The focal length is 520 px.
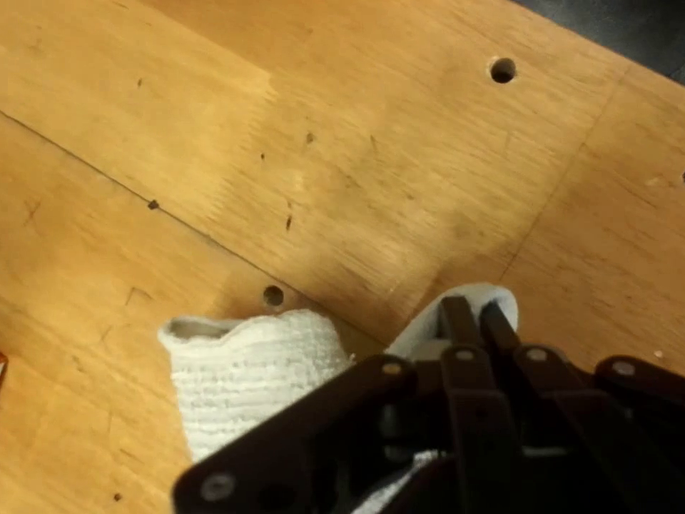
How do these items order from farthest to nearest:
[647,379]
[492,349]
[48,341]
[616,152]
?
[48,341] > [616,152] > [492,349] > [647,379]

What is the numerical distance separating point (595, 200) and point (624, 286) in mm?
35

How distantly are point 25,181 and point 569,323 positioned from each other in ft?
0.844

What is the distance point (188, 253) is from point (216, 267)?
15 millimetres

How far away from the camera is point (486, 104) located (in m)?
0.201

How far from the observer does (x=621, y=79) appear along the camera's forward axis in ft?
0.614

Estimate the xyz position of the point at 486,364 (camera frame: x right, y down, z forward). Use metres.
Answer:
(0.034, 0.025, 0.121)

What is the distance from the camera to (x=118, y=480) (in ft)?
0.873

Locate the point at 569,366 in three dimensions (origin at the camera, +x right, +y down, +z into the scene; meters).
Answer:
(0.054, 0.026, 0.121)

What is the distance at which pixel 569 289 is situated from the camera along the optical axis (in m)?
0.201

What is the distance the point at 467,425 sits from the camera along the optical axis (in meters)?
0.091

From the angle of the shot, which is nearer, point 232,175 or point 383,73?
point 383,73

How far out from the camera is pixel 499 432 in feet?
0.295

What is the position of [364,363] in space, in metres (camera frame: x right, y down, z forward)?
(0.005, 0.024, 0.120)

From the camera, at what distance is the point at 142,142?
244 mm

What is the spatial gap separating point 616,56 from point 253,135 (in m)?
0.146

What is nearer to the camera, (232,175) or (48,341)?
(232,175)

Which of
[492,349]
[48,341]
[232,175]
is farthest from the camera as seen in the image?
[48,341]

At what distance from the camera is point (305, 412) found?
0.339ft

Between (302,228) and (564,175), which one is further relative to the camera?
(302,228)

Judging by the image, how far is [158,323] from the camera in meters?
0.252

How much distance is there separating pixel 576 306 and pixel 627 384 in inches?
3.71

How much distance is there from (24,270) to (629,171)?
278 millimetres
